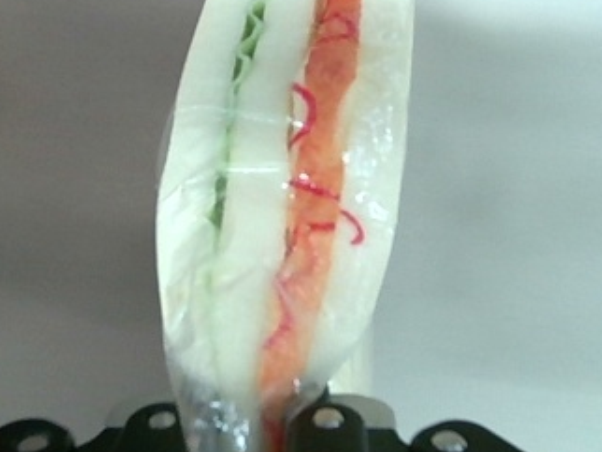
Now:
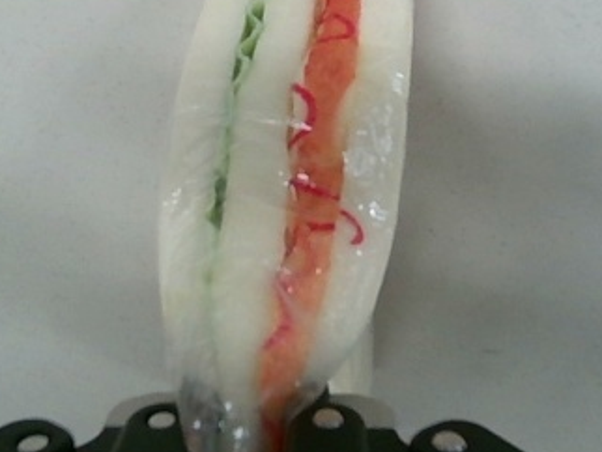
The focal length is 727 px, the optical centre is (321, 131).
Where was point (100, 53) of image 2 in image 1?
[585, 232]
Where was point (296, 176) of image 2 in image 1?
moved
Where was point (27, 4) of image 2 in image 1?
[525, 201]
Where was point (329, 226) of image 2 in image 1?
moved
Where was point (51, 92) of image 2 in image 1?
[541, 265]
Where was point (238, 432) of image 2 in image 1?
moved
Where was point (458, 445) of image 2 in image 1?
on the gripper
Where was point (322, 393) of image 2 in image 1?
on the gripper
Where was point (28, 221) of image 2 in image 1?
[514, 363]
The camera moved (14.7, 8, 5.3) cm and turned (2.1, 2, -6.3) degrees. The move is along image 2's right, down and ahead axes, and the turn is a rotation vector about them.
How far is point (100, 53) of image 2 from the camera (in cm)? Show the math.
Same point in image 1: (585, 232)
Lens distortion: small
Corrected for the turn = (585, 232) rotated by (-2.1, -2, 6.3) degrees = (544, 285)
Parallax in x = 544 - 100 = 444 px
Pixels from centre = 544 - 321 = 223 px
Depth = (focal length * move right - pixels from centre * move ahead) / parallax = (727 * 14.7 - 223 * 5.3) / 444 = (10686.9 - 1181.9) / 444 = 9505 / 444 = 21.4 cm
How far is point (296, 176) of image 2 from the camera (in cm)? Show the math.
Same point in image 1: it moved, so can't triangulate
Depth ~ 14.0 cm
